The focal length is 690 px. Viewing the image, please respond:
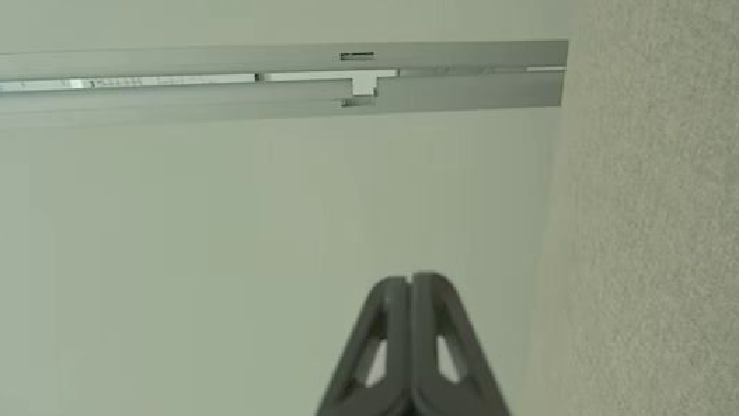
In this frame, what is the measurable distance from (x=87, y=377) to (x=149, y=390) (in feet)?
0.269

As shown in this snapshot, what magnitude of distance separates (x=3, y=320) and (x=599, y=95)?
0.815 meters

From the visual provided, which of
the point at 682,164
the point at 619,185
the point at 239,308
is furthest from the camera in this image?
the point at 239,308

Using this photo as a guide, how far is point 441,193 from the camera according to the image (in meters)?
0.805

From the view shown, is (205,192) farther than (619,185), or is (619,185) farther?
(205,192)

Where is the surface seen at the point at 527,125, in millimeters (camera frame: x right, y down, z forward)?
(175, -90, 763)

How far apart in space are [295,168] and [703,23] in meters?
0.585

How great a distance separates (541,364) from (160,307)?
56.6 cm

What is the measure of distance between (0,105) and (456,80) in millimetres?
480

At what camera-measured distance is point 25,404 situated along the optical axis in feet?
3.115

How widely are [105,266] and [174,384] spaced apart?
0.662 ft

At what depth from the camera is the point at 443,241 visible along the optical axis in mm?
837

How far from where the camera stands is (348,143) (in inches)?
30.37

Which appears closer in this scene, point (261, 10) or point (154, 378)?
point (261, 10)

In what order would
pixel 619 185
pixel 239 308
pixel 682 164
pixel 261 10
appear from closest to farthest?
pixel 682 164
pixel 619 185
pixel 261 10
pixel 239 308

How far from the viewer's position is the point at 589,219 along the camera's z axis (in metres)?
0.349

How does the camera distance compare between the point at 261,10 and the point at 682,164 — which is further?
the point at 261,10

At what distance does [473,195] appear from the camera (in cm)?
80.5

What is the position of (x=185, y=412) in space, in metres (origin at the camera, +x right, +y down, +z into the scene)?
(-0.257, 0.289, 0.966)

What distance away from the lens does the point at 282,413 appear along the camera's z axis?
973 millimetres

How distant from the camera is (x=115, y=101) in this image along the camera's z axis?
2.415 feet

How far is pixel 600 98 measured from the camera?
33.3 cm

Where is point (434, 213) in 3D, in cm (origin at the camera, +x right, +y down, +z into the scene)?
(7.7, 0.8, 81.6)
